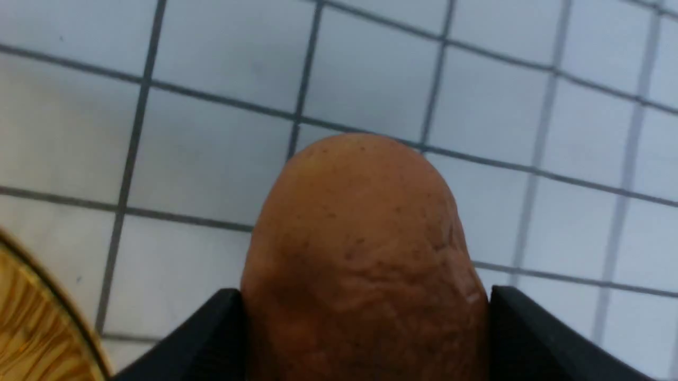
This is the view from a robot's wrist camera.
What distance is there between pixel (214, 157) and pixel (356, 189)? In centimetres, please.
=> ~8.3 centimetres
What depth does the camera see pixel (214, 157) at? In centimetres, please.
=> It's 16.9 centimetres away.
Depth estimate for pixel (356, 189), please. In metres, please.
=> I'd estimate 0.103 metres.
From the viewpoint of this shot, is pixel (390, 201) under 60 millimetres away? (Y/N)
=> N
